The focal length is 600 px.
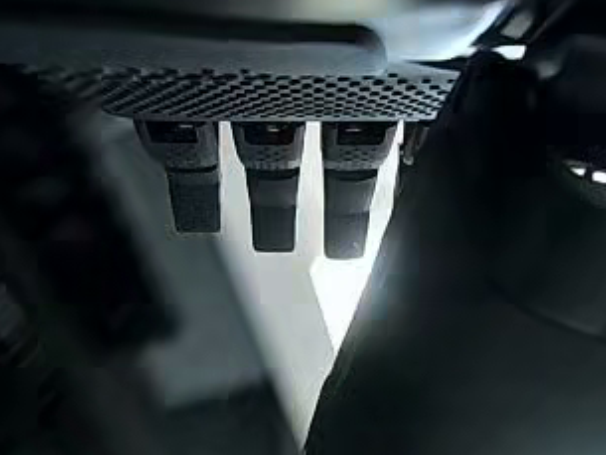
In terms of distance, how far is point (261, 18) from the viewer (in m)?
0.06

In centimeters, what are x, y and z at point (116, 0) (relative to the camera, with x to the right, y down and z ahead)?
(-1.7, -2.1, 5.6)

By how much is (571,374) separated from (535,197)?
20mm

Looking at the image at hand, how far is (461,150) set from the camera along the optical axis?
0.06 meters

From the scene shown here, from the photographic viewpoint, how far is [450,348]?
0.219 ft

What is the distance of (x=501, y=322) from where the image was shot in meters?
0.06

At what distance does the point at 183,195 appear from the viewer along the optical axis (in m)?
0.17

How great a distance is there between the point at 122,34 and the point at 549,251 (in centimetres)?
4.7

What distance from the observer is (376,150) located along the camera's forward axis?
14.4cm

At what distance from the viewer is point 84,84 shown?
8.4cm

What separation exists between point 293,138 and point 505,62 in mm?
94

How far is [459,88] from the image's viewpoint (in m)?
0.07

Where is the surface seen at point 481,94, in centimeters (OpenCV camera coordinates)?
(1.9, -1.4, 6.4)

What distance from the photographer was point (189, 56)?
0.06 metres

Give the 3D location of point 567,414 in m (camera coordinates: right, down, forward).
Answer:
(0.029, 0.020, 0.065)

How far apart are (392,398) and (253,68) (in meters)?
0.04
